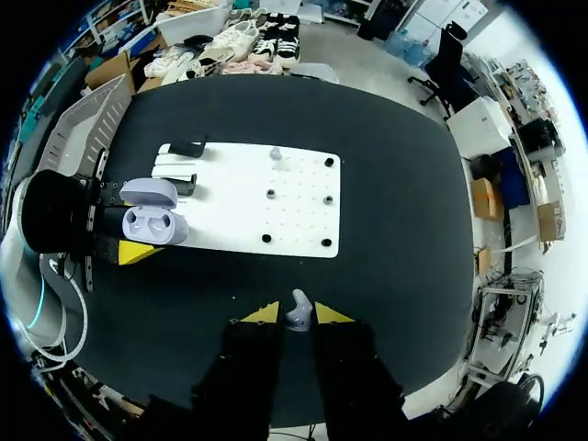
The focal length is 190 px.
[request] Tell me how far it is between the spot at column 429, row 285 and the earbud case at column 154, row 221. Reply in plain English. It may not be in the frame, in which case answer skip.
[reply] Approximately 413 millimeters.
